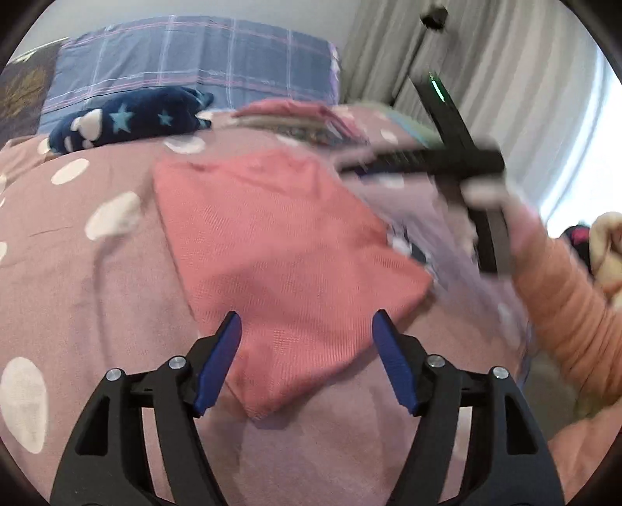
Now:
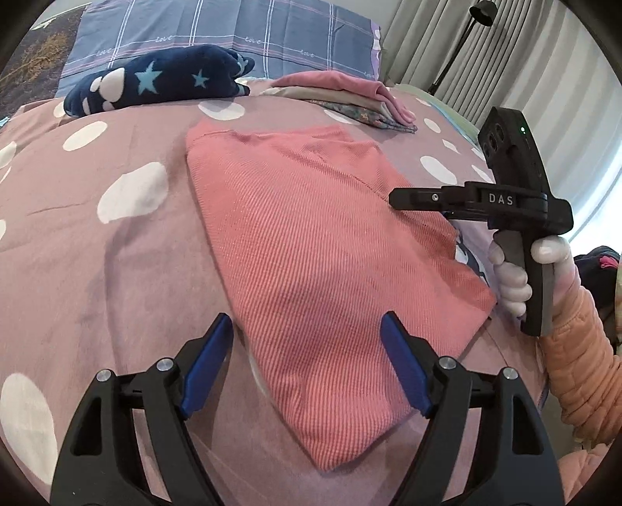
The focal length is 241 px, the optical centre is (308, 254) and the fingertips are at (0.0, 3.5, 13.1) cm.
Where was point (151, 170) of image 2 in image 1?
[126, 198]
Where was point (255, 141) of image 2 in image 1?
[208, 169]
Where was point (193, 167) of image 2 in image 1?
[160, 194]
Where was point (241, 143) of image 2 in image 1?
[197, 172]
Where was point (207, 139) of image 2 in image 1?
[171, 171]
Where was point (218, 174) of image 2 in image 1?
[180, 198]
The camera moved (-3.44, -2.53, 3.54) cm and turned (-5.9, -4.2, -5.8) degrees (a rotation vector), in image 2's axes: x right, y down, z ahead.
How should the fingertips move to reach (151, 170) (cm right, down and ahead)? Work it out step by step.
Same point in image 1: (126, 198)
Lens distortion: too large to triangulate
Depth by eye ≈ 16.4 cm
Right of the camera ≈ -13.4 cm
Down from the camera ≈ -7.2 cm
From the fingertips = (right, down, depth) - fingertips = (-13.4, -7.2, 16.4) - (0.0, 3.5, 13.1) = (-13.4, -10.7, 3.3) cm
Would closing now pinch that exact spot? no
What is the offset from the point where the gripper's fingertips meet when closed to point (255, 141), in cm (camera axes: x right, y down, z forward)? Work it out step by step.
Same point in image 1: (208, 169)
Lens distortion: too large to triangulate
Depth by eye ≈ 21.6 cm
Right of the camera ≈ -5.3 cm
Down from the camera ≈ -11.2 cm
From the fingertips = (right, down, depth) - fingertips = (-5.3, -11.2, 21.6) - (0.0, 3.5, 13.1) = (-5.3, -14.7, 8.5) cm
Would closing now pinch that exact spot? no
